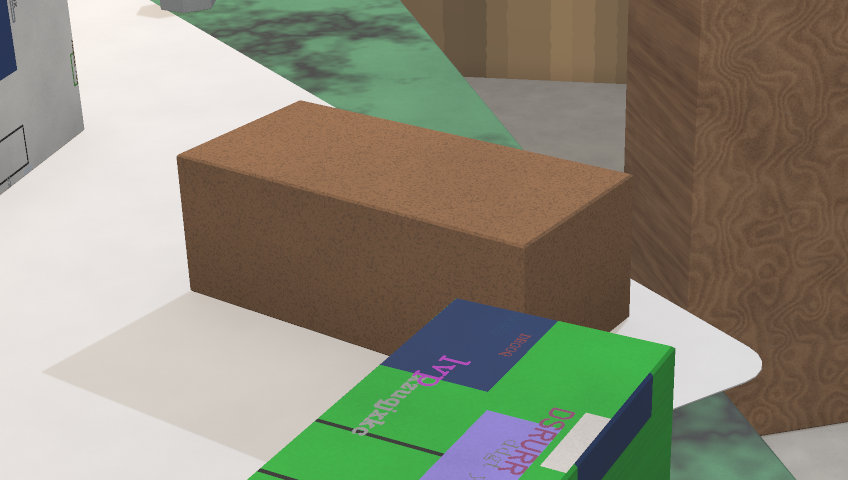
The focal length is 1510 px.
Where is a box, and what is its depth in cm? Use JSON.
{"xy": [399, 226], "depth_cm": 50.8}
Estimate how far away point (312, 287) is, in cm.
54.4
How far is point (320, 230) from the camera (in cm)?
53.1
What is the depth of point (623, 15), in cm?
329.0
